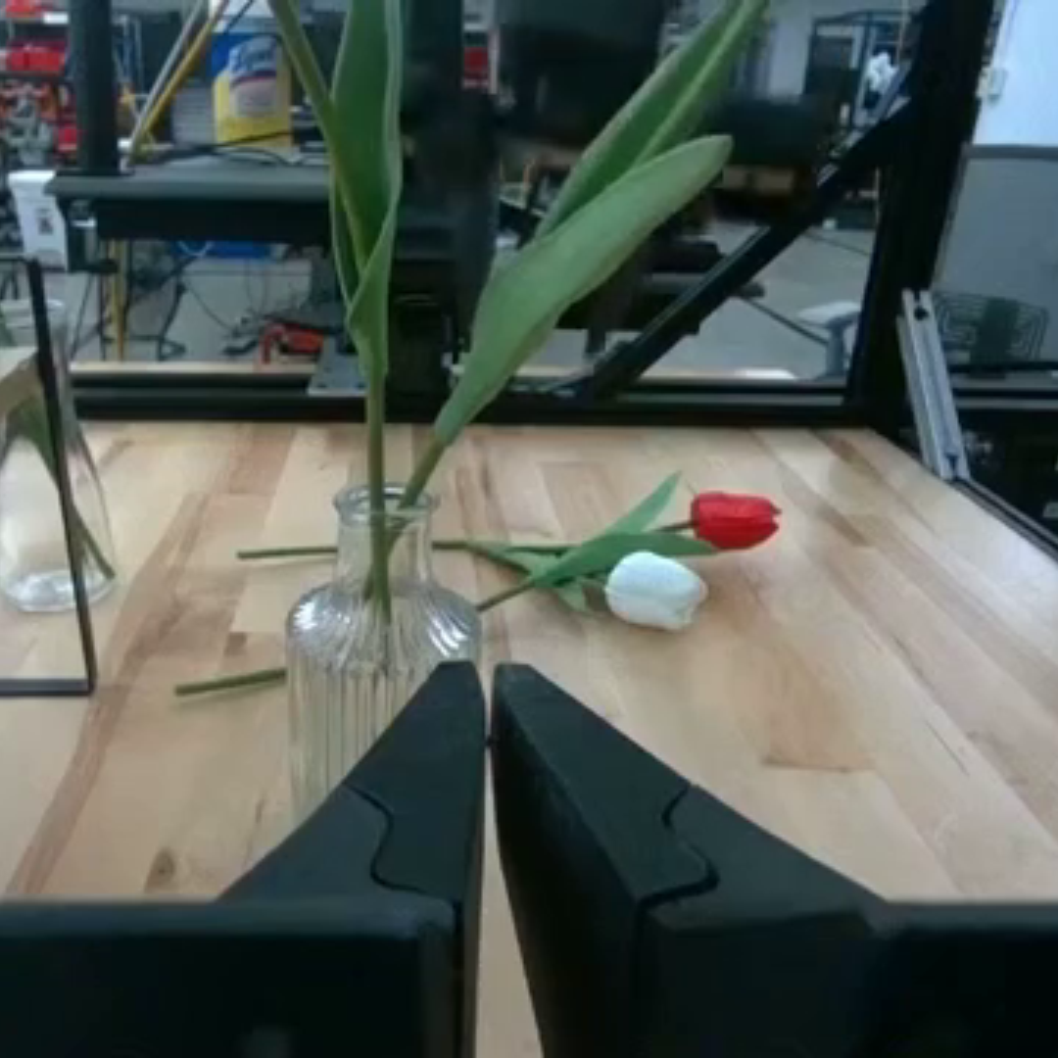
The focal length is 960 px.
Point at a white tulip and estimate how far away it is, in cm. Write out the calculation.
Location: (650, 589)
Opposite edges: (611, 571), (695, 613)
Apparent size = √((695 - 611)² + (613 - 571)²) = 94 px
Actual size ≈ 4.2 cm
Distance = focal length × actual size / apparent size = 960 × 4.2 / 94 = 42.9 cm
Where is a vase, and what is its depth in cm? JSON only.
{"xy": [365, 650], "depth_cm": 25.9}
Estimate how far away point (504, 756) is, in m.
0.090
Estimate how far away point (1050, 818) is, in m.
0.329
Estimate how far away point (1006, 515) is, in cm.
55.6
